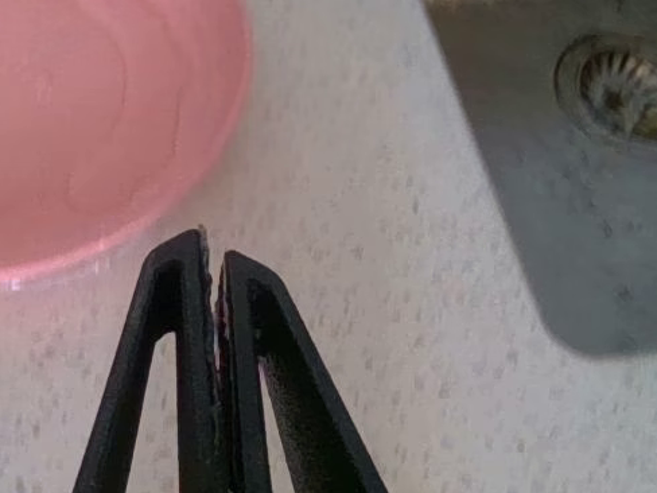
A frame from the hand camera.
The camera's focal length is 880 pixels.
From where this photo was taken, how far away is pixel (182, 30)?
35.6 cm

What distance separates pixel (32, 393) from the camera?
27.3 cm

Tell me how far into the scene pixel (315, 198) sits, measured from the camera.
33.1 cm

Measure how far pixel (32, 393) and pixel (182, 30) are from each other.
16.3 cm

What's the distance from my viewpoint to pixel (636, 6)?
73.0 cm

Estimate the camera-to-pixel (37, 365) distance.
27.8 cm

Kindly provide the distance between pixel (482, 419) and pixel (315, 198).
9.7 cm

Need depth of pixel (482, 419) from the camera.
29.5 cm

